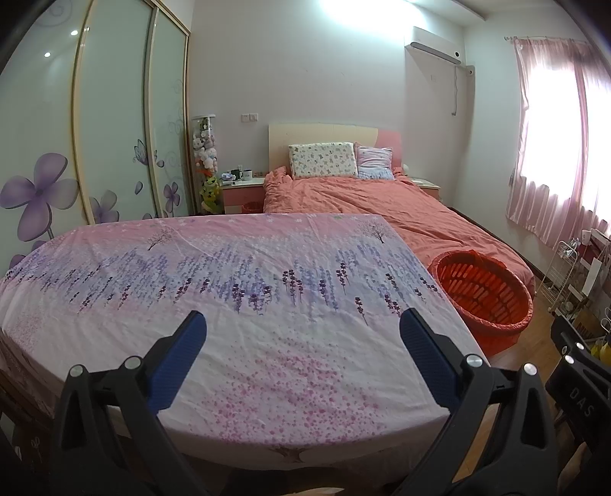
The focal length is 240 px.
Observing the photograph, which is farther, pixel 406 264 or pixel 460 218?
pixel 460 218

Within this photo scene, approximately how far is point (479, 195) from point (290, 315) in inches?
125.79

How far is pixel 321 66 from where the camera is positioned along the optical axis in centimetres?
191.5

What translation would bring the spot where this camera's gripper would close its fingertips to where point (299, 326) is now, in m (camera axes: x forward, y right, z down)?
(0.177, -0.006, 0.071)

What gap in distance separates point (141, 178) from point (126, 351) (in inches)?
60.68

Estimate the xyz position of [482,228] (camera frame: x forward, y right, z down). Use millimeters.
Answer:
(2406, 2310, -267)

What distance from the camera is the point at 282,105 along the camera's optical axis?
2.082m

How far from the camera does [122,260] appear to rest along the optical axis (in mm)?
428

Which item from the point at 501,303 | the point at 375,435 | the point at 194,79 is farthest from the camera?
the point at 194,79

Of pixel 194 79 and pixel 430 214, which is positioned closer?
pixel 430 214

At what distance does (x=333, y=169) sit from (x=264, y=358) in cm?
214.6

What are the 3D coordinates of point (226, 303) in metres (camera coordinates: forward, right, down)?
(0.339, -0.120, 0.084)

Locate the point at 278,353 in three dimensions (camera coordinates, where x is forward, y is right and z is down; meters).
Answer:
(0.267, -0.032, 0.128)

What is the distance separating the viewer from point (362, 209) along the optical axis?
151.0 centimetres

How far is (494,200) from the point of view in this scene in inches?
84.36

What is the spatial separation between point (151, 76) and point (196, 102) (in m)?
0.839

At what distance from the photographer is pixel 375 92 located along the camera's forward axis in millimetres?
2109

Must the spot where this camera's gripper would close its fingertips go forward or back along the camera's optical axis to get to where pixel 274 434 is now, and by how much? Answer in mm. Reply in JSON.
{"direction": "forward", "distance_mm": 44}

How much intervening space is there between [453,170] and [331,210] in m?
2.454

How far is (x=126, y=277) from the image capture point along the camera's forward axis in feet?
1.228

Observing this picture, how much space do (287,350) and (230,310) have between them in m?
0.112

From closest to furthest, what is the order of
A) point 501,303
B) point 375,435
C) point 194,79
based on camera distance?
point 375,435, point 501,303, point 194,79

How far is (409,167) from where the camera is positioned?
102.29 inches

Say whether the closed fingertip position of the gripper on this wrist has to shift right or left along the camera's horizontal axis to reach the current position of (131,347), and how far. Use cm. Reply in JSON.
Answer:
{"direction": "left", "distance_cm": 24.1}

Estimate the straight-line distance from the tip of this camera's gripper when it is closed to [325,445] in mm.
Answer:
160

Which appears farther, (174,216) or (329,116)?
(329,116)

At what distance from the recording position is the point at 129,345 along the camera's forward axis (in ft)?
0.792
